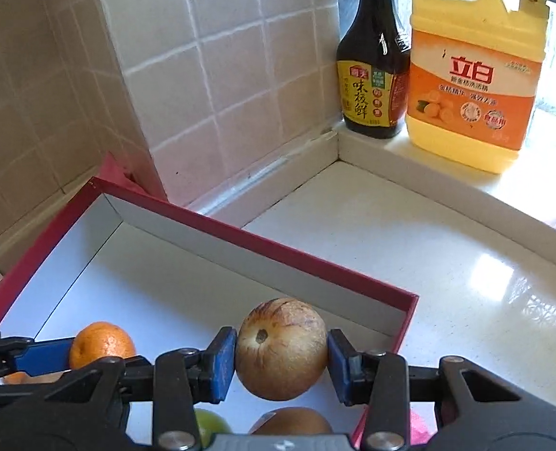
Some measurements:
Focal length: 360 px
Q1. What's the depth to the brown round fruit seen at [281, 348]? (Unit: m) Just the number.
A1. 0.114

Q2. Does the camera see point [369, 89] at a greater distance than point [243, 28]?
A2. yes

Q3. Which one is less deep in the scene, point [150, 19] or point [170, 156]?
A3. point [150, 19]

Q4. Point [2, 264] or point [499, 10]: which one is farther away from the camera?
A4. point [2, 264]

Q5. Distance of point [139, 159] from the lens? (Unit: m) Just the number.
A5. 0.333

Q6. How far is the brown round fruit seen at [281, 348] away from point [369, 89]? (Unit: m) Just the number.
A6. 0.355

